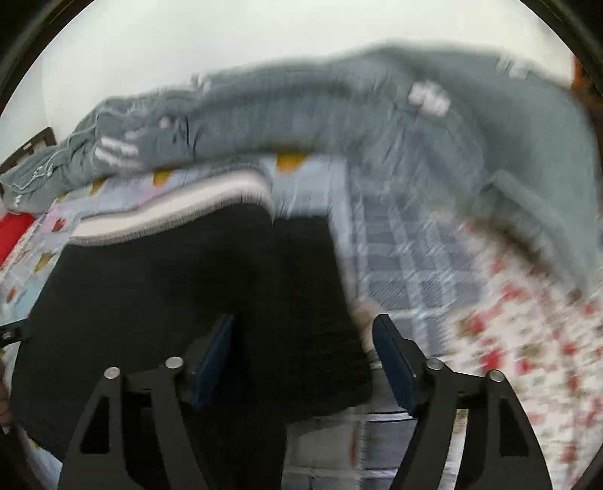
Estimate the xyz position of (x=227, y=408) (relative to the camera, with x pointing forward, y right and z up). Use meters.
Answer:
(0.094, -0.039, -0.076)

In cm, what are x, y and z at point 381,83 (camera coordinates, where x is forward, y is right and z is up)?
(25.4, 11.1, 25.3)

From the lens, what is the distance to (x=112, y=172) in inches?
13.45

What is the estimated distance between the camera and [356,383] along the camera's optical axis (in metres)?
0.109

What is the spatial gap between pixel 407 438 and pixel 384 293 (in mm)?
112

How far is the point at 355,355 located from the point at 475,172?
0.912 ft

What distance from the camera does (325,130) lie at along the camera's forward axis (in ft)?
0.913

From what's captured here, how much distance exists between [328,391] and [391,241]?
166 mm

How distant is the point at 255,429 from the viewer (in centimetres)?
9.1

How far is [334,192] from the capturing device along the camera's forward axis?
294 mm

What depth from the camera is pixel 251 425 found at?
3.61 inches

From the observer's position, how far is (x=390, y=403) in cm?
11.8

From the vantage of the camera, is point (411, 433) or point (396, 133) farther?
point (396, 133)

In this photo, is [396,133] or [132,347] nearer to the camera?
[132,347]

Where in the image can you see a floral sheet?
(528, 339)

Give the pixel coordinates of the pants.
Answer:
[170,294]

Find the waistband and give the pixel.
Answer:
(173, 211)

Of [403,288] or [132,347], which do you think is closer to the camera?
[132,347]

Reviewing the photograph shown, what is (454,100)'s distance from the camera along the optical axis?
240 mm

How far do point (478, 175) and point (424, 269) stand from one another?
17.1 cm
